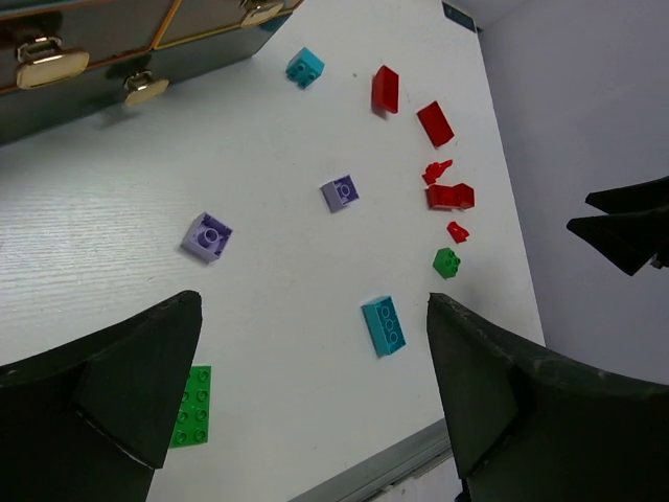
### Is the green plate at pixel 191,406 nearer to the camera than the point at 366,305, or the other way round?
the green plate at pixel 191,406

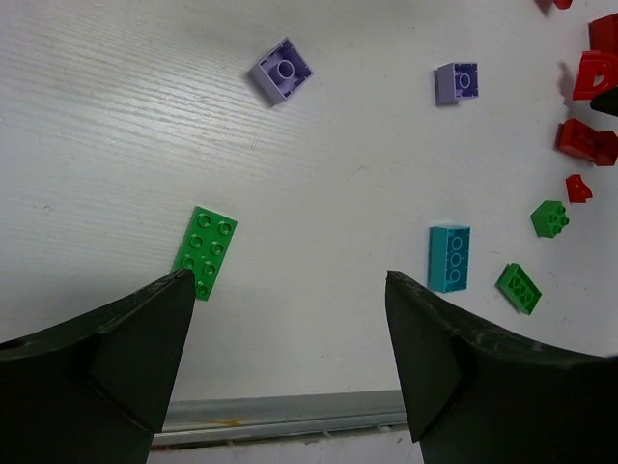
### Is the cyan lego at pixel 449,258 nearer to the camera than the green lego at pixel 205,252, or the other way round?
the green lego

